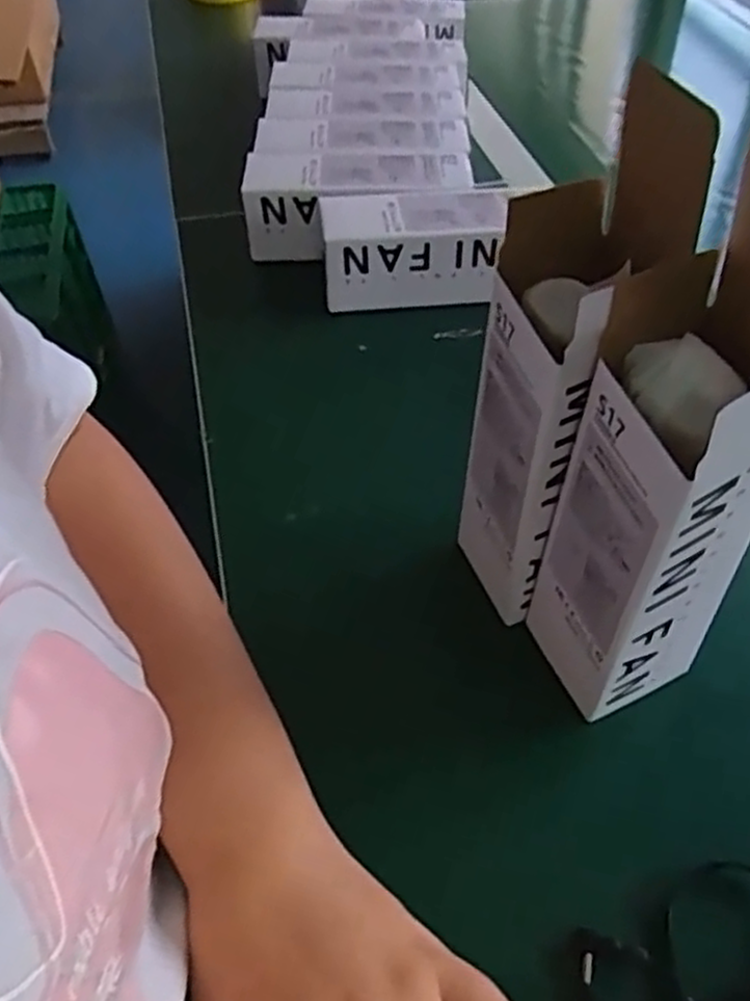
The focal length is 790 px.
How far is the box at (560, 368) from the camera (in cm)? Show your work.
Opposite edges: (671, 78), (456, 540)
Actual size ≈ 21.7 cm
Size in the image = √((671 − 456)² + (540 − 78)²) = 510 px
Depth = focal length × actual size ÷ size in the image = 790 × 21.7 ÷ 510 = 33.6 cm
